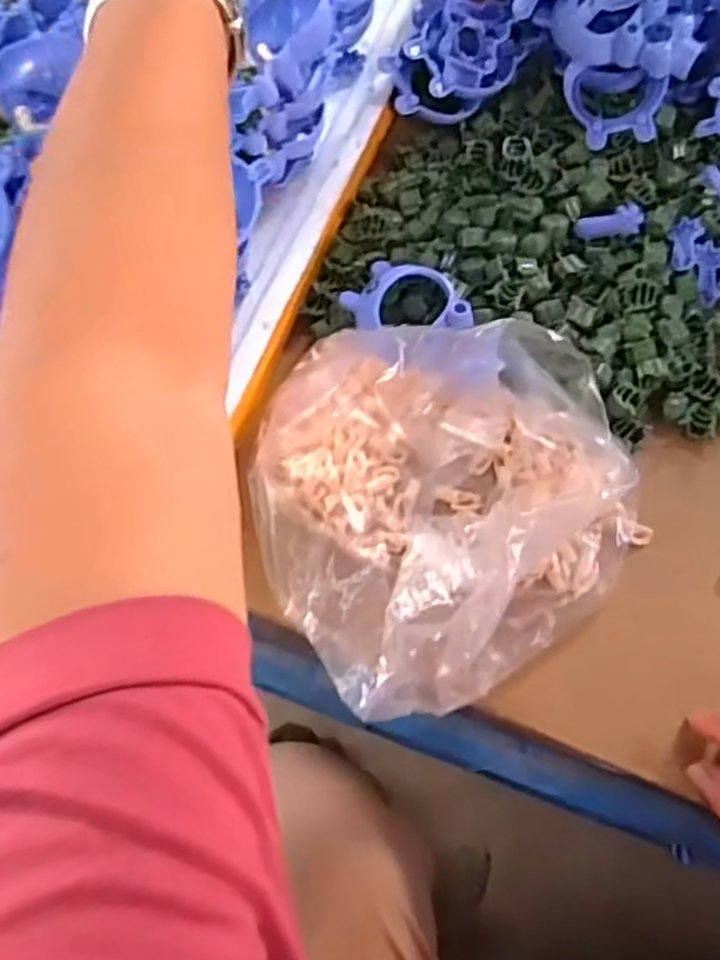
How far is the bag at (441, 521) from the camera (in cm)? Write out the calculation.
Edges: (441, 327), (441, 715)
True span ≈ 20.3 cm
Span in the image = 715 − 327 = 388 px
Focal length ≈ 750 px
Depth = focal length × true span ÷ span in the image = 750 × 20.3 ÷ 388 = 39.2 cm
